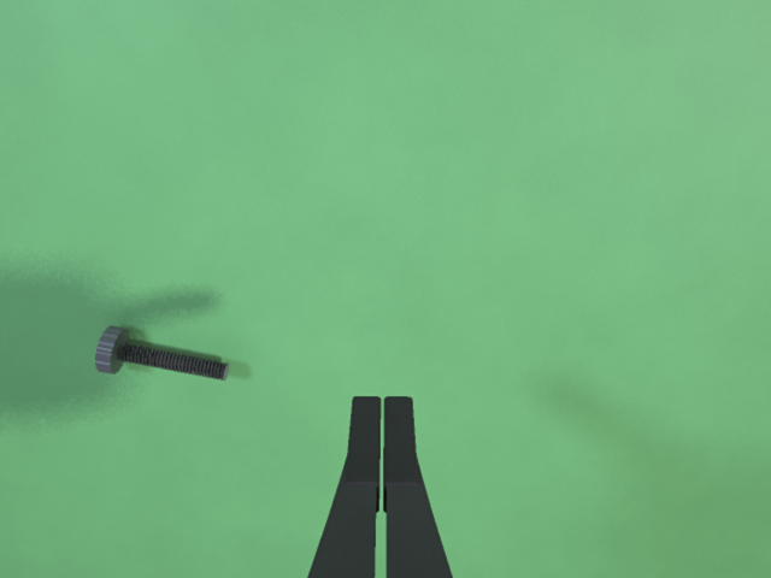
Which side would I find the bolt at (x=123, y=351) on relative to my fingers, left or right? left
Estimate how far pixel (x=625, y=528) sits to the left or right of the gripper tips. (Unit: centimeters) 11.8cm to the right
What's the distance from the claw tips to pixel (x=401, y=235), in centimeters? about 9.6cm
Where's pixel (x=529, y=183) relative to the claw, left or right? right
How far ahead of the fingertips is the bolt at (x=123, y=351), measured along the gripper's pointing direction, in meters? about 0.084m
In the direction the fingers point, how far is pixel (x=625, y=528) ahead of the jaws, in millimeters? about 93mm
